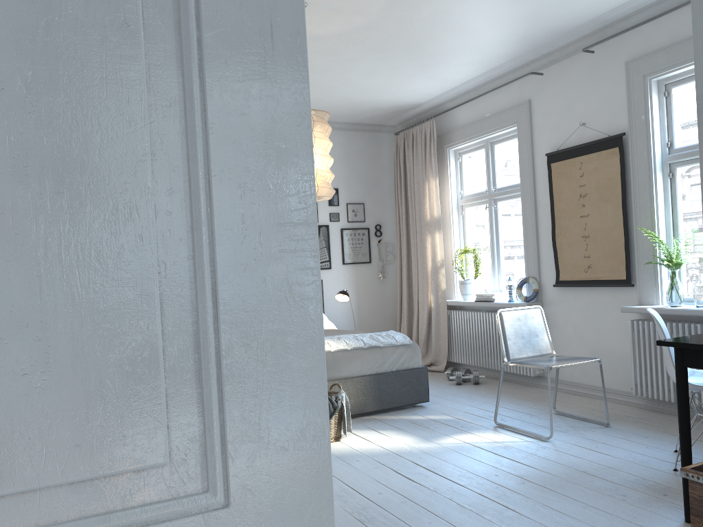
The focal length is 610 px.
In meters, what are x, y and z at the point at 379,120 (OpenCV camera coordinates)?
(0.32, -1.76, 6.95)

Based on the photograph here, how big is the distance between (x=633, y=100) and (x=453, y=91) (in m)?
1.95

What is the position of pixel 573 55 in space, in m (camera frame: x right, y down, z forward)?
(1.79, -1.76, 4.90)

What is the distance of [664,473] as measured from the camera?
310 centimetres

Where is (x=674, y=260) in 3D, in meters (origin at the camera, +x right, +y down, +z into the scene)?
(2.20, -0.10, 4.15)

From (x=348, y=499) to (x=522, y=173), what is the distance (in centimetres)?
354

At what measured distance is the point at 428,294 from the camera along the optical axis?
6.47 metres

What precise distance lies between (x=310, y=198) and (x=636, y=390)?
4344 millimetres

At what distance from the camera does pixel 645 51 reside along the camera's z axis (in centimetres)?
431

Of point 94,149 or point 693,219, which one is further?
point 693,219

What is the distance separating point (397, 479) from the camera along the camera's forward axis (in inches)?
128

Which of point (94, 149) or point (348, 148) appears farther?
point (348, 148)

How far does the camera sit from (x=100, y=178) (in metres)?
0.60

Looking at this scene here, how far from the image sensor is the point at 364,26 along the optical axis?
424 centimetres

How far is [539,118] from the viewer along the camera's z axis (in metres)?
5.26

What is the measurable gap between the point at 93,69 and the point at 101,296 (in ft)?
0.73

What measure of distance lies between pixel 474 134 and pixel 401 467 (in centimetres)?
372

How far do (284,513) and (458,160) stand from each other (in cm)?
609

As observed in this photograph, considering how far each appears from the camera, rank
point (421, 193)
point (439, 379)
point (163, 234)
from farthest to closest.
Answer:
point (421, 193) > point (439, 379) > point (163, 234)

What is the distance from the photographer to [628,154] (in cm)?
449

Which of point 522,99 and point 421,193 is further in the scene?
point 421,193

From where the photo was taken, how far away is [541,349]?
169 inches

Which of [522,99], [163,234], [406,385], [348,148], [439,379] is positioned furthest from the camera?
[348,148]
